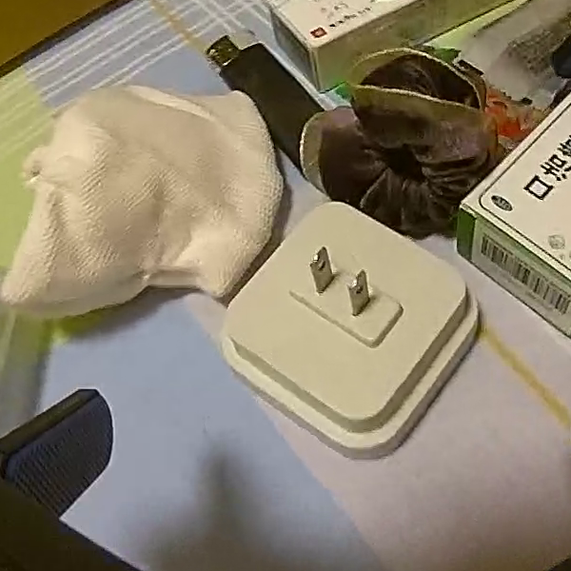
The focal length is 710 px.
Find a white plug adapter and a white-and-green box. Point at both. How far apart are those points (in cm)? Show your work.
White plug adapter: pixel (350, 352), depth ≈ 19.6 cm
White-and-green box: pixel (566, 224), depth ≈ 20.8 cm
Gap in the image plane ≈ 7.5 cm
Depth gap = 20.8 − 19.6 = 1.2 cm
Total distance = √(gap in the image plane² + depth gap²) = √(7.5² + 1.2²) = 7.6 cm
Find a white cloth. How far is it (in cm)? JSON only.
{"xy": [154, 189], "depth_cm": 21.4}
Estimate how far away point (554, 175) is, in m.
0.217
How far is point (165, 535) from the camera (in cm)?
19.8
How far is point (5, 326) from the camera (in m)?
0.211
